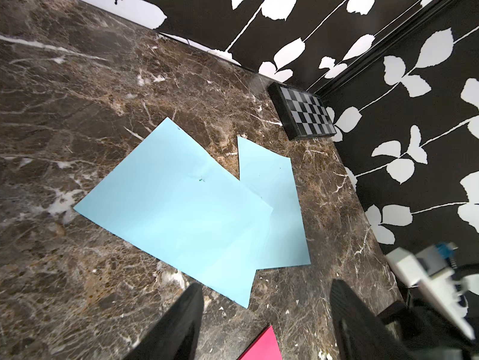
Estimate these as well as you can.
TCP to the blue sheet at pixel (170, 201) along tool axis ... 137 millimeters
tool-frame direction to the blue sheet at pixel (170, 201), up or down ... down
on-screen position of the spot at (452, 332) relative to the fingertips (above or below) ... below
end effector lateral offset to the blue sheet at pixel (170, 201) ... 110 millimeters left
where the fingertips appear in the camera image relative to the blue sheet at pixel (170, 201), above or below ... below
